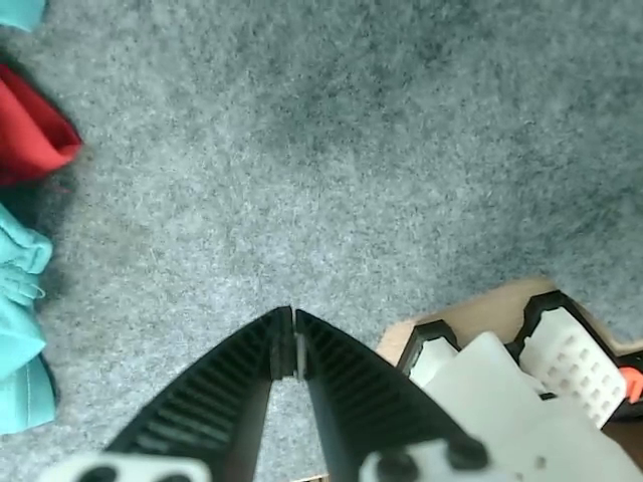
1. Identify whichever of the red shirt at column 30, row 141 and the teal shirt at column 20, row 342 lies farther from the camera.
The teal shirt.
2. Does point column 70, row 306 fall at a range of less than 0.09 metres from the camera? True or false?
False.
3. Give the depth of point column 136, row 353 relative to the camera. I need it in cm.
~20.1 centimetres.
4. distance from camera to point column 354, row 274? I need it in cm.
~18.8 centimetres.
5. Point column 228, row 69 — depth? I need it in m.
~0.151 metres.
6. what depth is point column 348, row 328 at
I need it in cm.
~20.0 centimetres.
